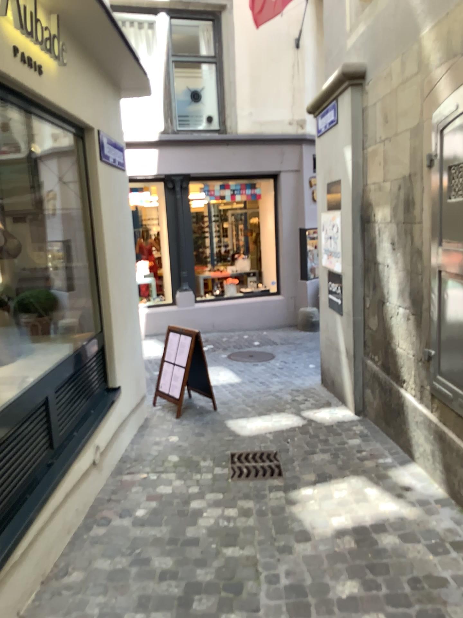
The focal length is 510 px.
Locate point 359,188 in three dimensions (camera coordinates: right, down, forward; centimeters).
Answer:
(108, -101, 432)

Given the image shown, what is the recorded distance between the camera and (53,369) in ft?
8.91

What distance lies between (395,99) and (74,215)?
2354 mm

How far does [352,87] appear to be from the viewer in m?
4.30

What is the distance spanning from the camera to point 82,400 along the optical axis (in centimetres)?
321

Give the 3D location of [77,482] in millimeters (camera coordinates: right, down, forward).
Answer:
(-885, 1000, 2895)

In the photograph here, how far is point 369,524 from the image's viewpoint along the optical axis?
9.02 ft

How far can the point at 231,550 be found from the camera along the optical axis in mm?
2590

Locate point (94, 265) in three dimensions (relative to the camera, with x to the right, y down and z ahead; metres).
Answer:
(-1.00, -0.30, 3.66)

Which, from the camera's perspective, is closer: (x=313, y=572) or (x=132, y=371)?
(x=313, y=572)

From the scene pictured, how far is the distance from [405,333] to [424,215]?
2.90 feet

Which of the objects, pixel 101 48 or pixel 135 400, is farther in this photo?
pixel 135 400

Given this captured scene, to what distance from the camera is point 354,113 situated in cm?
429

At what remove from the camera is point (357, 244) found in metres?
4.46

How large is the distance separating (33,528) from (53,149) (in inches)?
98.6

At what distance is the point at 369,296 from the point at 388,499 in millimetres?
1758

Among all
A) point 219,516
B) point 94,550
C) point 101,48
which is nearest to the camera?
point 94,550

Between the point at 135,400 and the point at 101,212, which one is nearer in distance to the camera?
the point at 101,212

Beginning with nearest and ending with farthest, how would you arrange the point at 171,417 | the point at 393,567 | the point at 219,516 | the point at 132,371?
the point at 393,567, the point at 219,516, the point at 132,371, the point at 171,417

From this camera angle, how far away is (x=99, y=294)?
369 centimetres

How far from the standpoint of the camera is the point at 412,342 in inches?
133

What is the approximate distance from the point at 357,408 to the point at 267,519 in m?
2.01

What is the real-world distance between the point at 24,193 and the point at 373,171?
8.64 feet
